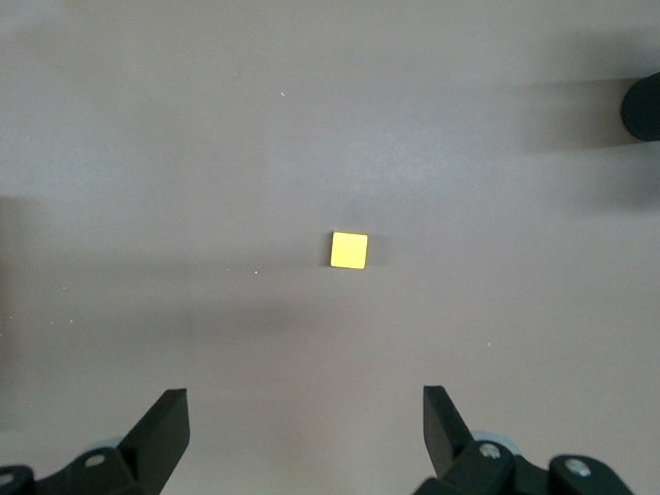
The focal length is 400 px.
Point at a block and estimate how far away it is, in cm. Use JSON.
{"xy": [350, 251], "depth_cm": 57.6}
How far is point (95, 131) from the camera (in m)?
0.604
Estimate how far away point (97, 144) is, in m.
0.607
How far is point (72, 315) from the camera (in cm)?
63.9
